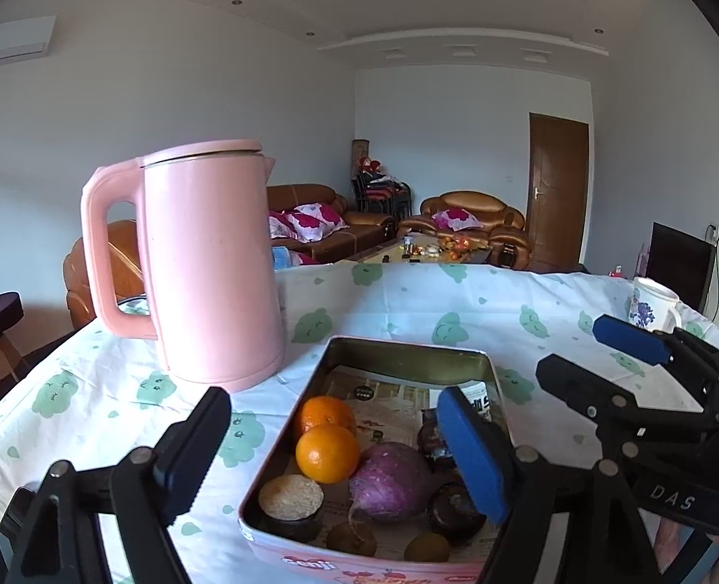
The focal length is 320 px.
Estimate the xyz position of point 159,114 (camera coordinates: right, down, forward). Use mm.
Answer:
(-1548, -1455, 1842)

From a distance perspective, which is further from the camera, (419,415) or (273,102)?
(273,102)

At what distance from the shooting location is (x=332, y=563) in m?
0.105

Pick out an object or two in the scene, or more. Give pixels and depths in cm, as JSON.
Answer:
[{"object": "purple fruit", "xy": [391, 480], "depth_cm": 14.6}, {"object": "pink kettle", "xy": [208, 265], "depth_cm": 23.7}, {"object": "worktop", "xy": [496, 295], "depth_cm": 44.2}]

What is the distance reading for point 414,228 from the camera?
3.565 meters

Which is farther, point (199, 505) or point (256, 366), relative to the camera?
point (256, 366)

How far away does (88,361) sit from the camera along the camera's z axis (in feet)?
0.807

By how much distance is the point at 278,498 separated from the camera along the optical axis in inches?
5.41

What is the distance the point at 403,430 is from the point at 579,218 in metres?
4.535

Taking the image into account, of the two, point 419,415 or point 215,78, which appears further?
point 215,78

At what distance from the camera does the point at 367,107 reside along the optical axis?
423.4 cm

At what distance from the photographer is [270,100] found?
9.385ft

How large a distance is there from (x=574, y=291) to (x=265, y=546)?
0.551 m

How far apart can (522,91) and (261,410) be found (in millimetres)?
4745

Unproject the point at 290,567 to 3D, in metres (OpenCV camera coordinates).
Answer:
(-0.033, 0.148, 0.117)

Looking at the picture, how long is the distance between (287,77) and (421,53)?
6.103ft

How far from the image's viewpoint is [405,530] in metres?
0.150

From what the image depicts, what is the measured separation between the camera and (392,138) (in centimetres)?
423.7
